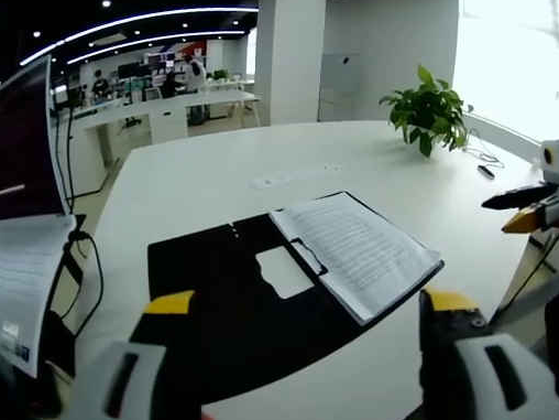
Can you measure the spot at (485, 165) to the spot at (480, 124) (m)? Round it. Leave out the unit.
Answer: 1.4
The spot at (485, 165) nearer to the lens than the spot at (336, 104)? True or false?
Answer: true
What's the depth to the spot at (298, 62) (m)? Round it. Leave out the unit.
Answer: 2.5
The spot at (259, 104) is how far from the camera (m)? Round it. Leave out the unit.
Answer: 3.0
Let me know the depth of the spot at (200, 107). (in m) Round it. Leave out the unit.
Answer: 4.1
